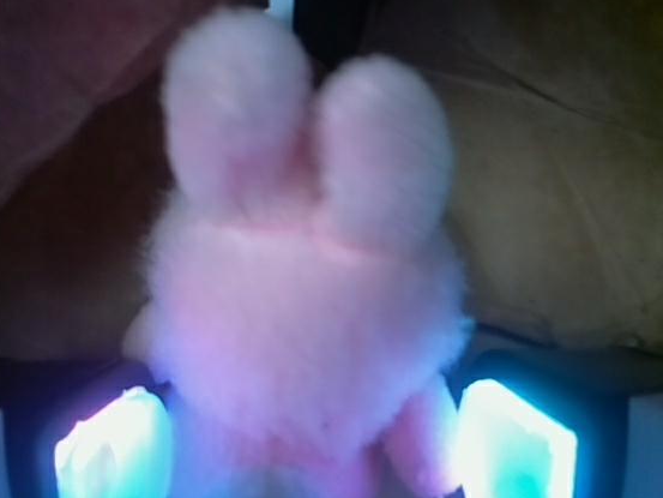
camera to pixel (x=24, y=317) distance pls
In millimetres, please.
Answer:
66 mm
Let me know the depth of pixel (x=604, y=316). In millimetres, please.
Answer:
80 mm
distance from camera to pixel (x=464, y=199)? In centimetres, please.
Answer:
8.8 cm
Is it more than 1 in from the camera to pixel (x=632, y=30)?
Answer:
Yes
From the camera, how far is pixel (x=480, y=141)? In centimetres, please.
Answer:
8.9 cm
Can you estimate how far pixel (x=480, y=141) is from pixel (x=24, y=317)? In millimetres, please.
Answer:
99 mm
